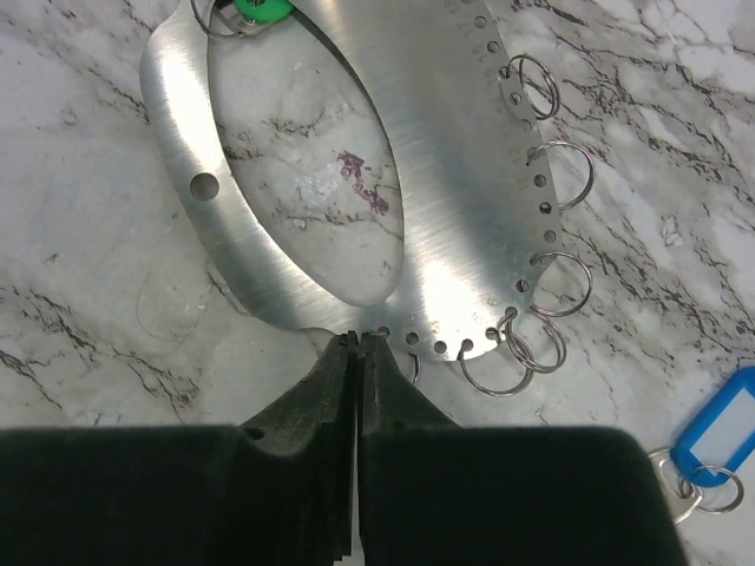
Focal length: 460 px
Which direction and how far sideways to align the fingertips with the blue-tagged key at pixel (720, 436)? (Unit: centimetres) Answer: 12.4 centimetres to the right
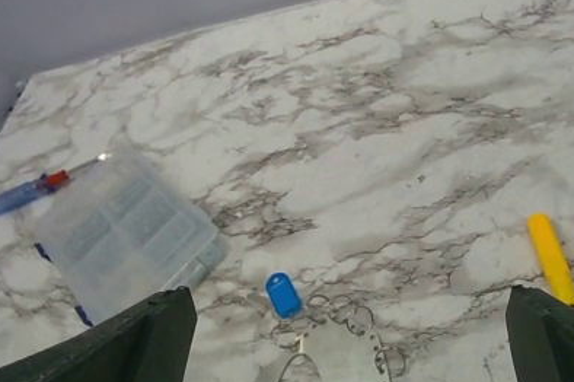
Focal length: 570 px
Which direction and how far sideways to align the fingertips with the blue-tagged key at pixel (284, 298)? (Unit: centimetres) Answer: 6.4 centimetres to the left
